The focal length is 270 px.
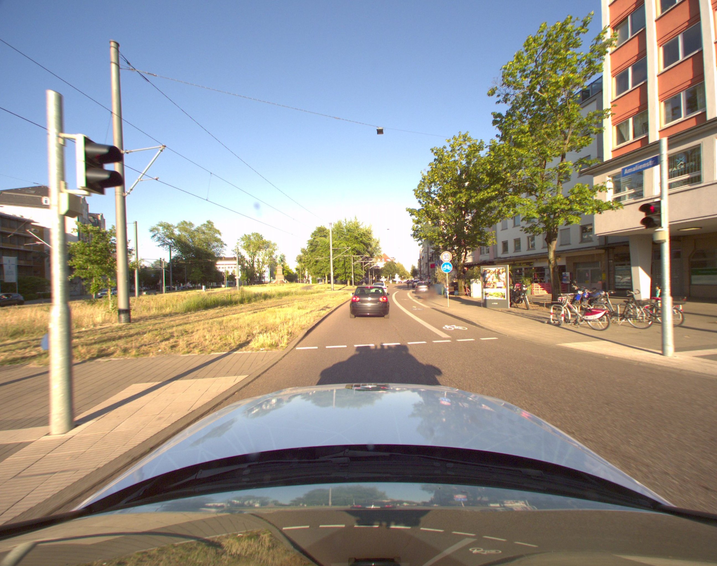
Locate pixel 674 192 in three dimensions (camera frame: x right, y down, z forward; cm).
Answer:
(1494, -423, 1289)

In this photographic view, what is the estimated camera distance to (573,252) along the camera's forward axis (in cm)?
2465

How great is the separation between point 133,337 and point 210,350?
13.8 ft

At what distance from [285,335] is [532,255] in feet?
93.9

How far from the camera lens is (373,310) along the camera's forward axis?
1099 cm

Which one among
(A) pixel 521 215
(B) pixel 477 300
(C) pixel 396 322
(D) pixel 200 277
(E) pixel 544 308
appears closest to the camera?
(C) pixel 396 322

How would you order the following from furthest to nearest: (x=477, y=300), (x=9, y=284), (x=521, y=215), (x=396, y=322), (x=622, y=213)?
(x=9, y=284)
(x=477, y=300)
(x=622, y=213)
(x=521, y=215)
(x=396, y=322)

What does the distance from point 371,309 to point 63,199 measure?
29.4 feet

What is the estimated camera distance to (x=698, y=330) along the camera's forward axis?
322 inches

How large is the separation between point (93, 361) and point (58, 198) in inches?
167

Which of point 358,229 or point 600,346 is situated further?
point 358,229

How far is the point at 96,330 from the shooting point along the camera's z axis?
9393 millimetres

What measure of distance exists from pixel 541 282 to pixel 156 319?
33015 millimetres

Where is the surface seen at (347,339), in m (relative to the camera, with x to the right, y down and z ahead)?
(-0.46, 1.58, 7.42)

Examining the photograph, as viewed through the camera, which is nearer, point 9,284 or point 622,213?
point 622,213

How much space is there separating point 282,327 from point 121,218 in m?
8.90

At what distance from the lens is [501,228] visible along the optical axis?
3377 cm

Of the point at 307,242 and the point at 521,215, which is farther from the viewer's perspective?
the point at 307,242

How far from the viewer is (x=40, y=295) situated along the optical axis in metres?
49.6

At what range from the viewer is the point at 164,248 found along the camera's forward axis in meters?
73.2

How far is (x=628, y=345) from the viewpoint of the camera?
645 cm

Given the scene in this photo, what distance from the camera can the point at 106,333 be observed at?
8.89 meters

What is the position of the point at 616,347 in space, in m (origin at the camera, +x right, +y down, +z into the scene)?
(5.83, 1.51, 6.17)
